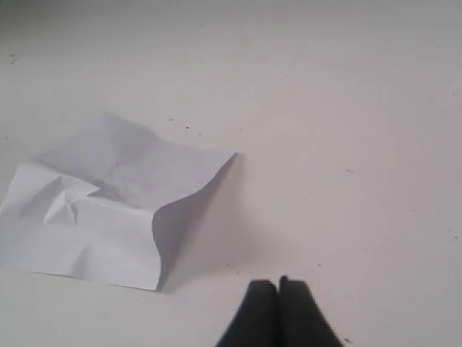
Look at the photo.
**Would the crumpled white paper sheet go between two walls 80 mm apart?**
no

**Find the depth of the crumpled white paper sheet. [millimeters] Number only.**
294

